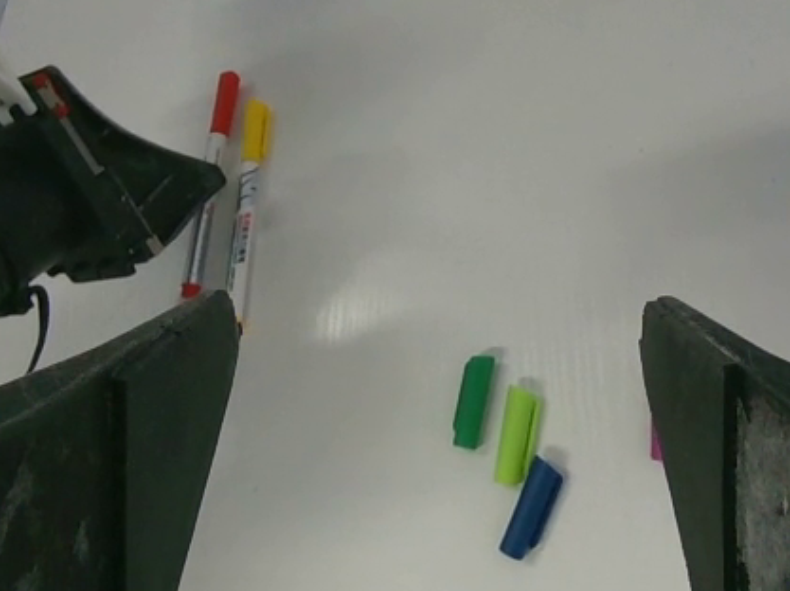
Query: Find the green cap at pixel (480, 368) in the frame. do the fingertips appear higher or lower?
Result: higher
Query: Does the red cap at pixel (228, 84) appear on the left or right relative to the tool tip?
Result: left
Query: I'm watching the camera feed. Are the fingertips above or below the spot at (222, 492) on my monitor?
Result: above
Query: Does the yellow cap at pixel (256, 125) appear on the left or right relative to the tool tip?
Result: left
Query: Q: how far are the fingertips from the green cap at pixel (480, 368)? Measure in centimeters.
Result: 19.4 centimeters
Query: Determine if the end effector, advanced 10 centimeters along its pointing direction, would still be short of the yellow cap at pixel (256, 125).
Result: yes
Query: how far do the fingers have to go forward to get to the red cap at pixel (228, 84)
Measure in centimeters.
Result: 27.0 centimeters
